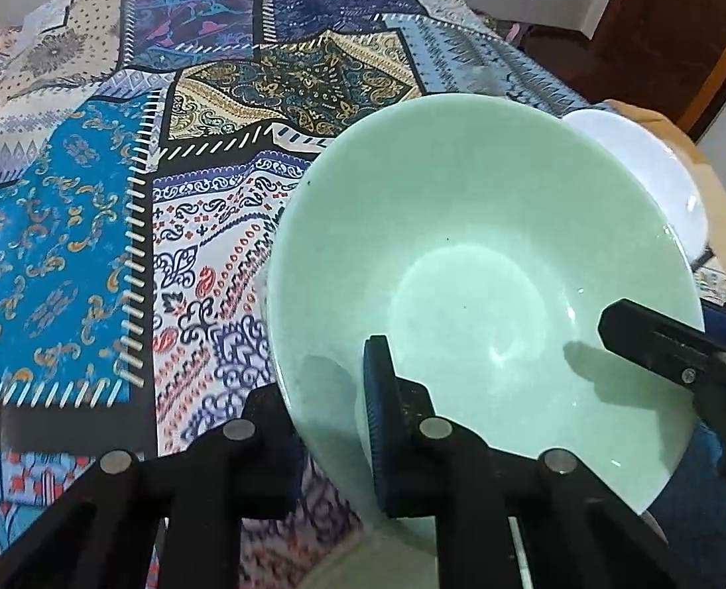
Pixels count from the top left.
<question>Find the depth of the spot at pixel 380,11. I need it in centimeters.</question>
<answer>38.5 centimeters</answer>
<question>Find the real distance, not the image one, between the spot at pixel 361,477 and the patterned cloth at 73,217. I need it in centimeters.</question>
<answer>24.4 centimeters</answer>
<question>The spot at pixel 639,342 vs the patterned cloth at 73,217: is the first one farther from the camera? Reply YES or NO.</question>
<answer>NO</answer>
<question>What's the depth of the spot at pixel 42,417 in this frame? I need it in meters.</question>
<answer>0.159 meters</answer>
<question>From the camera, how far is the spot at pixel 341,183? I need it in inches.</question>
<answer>4.7 inches</answer>
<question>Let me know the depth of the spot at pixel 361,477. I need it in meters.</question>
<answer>0.087 meters</answer>
